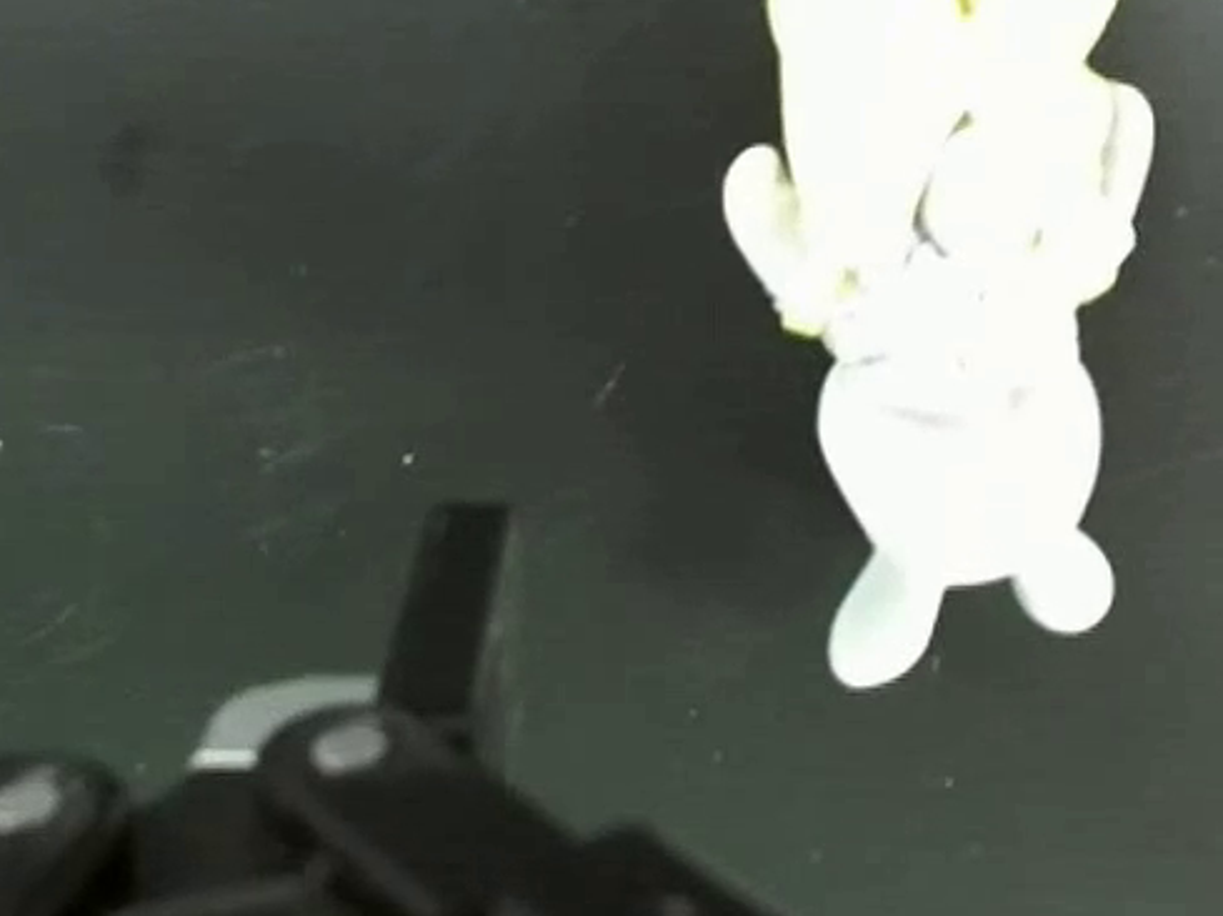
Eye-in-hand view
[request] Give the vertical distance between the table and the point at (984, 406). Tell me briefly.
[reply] Its height is 0.026 metres.
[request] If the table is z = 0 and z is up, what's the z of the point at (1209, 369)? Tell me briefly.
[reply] Its height is 0.000 metres.
